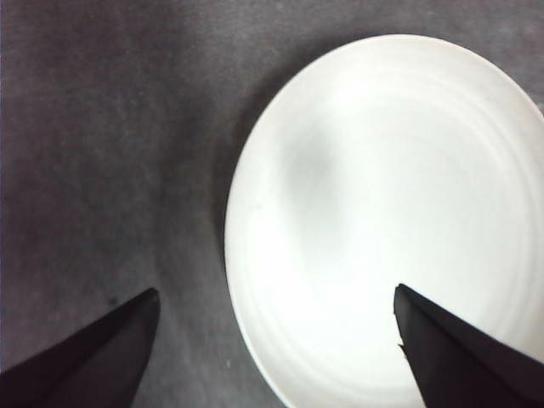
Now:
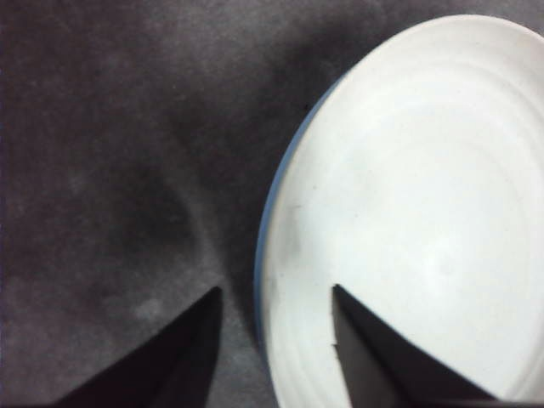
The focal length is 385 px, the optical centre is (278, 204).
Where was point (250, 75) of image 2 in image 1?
out of view
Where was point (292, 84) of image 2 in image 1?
out of view
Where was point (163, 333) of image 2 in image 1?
on the gripper
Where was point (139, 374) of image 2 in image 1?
on the gripper
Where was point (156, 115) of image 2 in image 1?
out of view
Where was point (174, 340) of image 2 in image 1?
on the gripper
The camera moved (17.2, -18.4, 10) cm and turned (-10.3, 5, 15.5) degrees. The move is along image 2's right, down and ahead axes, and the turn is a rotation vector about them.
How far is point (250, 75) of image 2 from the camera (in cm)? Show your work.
Match in image 1: out of view, so can't triangulate
Depth ≈ 15.3 cm
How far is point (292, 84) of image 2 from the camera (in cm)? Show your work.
Match in image 1: out of view, so can't triangulate
Depth ≈ 16.0 cm
